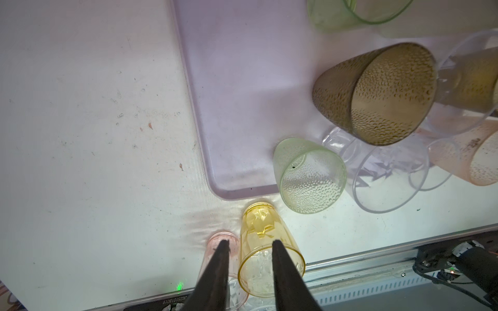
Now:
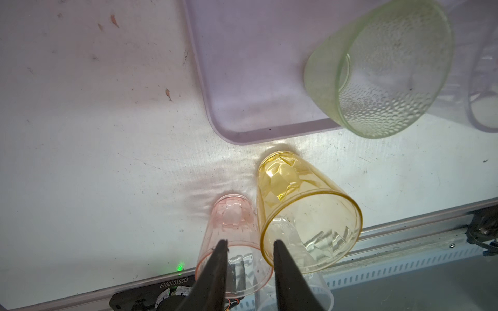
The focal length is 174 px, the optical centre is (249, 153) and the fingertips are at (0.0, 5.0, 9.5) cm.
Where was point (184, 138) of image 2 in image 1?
[189, 193]
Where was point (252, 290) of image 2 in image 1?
[234, 308]
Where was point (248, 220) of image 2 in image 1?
[233, 253]
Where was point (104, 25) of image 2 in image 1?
[144, 128]
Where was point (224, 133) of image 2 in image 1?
[218, 192]
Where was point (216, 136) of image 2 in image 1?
[212, 193]
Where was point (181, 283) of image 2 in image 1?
[180, 300]
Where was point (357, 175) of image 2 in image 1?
[318, 219]
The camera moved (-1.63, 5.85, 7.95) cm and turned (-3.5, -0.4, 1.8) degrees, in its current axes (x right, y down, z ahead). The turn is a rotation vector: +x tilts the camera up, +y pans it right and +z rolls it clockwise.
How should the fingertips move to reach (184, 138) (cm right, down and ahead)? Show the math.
Match in image 1: (189, 193)
Lens distortion: small, but non-square pixels can throw off triangulation
Depth by eye: about 18.5 cm
Right of the camera = (x - centre x) * depth / focal length = (184 - 249) * 18.5 / 174 = -6.9 cm
Down from the camera = (y - centre y) * depth / focal length = (138 - 153) * 18.5 / 174 = -1.6 cm
From the fingertips = (right, down, depth) - fingertips = (-6.9, -1.6, 18.5) - (0.0, 5.0, 9.5) = (-6.9, -6.6, 9.0) cm
Would closing now pinch that exact spot? no
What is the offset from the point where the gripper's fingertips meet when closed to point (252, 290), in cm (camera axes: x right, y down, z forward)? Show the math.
Match in image 1: (234, 308)
Lens distortion: small
Without the rotation = (234, 308) rotated by (3.5, 0.4, -1.8) degrees = (240, 290)
Disparity in x = 240 - 252 = -12 px
Pixels from centre = 240 - 249 = -9 px
Depth = (focal length * move right - pixels from centre * move ahead) / disparity = (174 * (-1.63) - (-9) * 7.95) / (-12) = (-283.62 - (-71.55)) / (-12) = -212.07 / (-12) = 17.7 cm
Right of the camera: about 0.3 cm
Down from the camera: about 13.1 cm
From the fingertips = (right, down, depth) - fingertips = (0.3, 13.1, 17.7) - (0.0, 5.0, 9.5) = (0.3, 8.1, 8.2) cm
Would closing now pinch that exact spot? no
